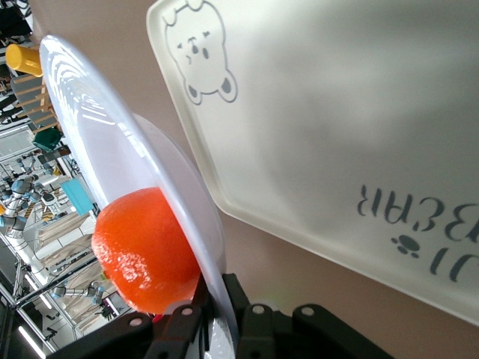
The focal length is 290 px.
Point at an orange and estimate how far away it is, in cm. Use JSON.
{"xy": [142, 250], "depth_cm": 13.9}
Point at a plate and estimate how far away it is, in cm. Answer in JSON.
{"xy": [123, 155], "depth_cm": 22.1}
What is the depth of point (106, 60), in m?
0.538
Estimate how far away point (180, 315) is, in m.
0.115
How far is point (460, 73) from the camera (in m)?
0.140
